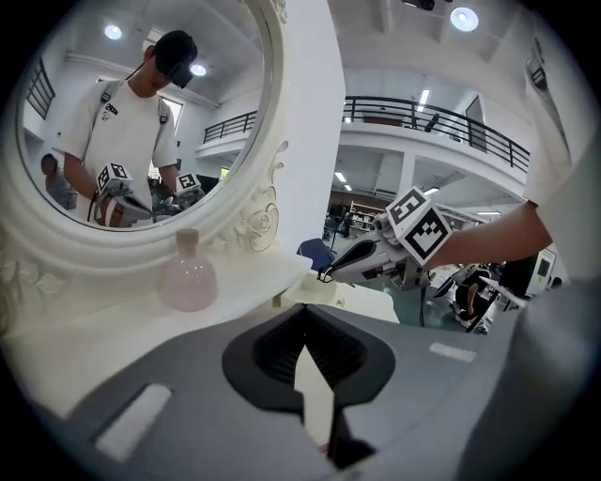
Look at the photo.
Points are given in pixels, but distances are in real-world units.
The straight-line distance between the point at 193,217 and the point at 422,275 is 0.366 meters.
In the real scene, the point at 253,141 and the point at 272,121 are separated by 0.059 meters, point to point.
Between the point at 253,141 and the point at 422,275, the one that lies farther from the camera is the point at 253,141.
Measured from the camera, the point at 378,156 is 2.776 meters away.
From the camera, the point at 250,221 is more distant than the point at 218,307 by 0.134 meters.
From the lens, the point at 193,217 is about 0.189 meters away.
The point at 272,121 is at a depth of 0.244 meters.
